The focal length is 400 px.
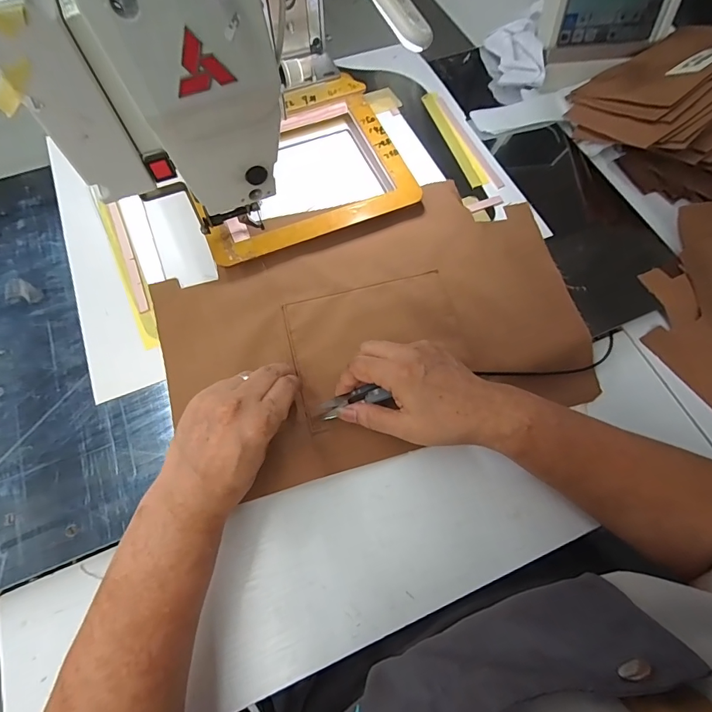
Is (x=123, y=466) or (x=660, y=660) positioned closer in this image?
(x=660, y=660)

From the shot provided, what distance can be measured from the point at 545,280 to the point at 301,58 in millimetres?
409

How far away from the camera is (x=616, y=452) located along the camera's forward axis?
0.296 metres

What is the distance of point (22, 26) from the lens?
20.3 cm

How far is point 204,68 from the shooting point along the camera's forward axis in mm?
248

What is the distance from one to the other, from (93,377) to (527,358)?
1.378ft

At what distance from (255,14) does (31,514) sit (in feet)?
1.334

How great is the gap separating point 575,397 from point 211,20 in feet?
1.362

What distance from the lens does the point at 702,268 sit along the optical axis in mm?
433

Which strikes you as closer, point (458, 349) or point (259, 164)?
point (259, 164)

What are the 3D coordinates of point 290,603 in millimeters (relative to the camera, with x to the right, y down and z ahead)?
(-54, 206, 334)

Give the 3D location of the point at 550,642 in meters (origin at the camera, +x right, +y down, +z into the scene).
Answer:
(0.106, 0.156, 0.218)

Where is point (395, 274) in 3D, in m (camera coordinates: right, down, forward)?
(0.042, -0.086, 0.426)

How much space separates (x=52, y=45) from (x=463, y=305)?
359 mm

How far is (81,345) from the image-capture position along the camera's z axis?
1.301ft

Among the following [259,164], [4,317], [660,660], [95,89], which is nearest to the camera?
[660,660]

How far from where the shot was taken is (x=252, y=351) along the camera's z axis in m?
0.395

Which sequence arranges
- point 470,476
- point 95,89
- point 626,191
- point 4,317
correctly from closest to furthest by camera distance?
point 95,89 → point 470,476 → point 4,317 → point 626,191

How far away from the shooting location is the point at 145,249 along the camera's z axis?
43.6 cm

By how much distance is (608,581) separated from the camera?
0.244m

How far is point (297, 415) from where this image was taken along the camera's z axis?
36.4 cm

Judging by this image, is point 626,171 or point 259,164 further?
point 626,171

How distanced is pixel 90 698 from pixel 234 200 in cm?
35.6
